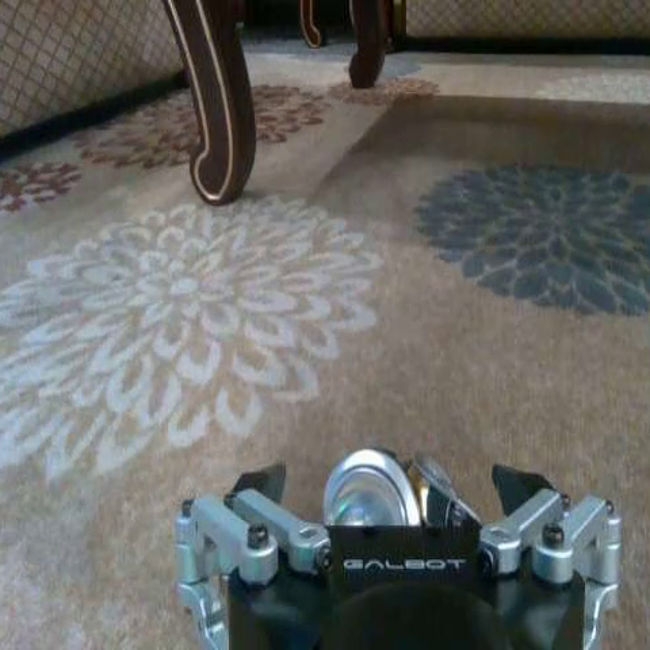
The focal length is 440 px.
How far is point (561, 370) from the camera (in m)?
0.372
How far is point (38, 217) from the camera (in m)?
0.666
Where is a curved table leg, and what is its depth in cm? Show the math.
Pixel: (214, 179)
Opposite edges: (193, 102), (251, 93)
Size in pixels = √((251 - 193)² + (102 - 93)²) = 59 px
True size ≈ 8.0 cm
Distance from the camera = focal length · true size / size in pixels = 440 · 8.0 / 59 = 59.7 cm
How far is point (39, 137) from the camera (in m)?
0.974
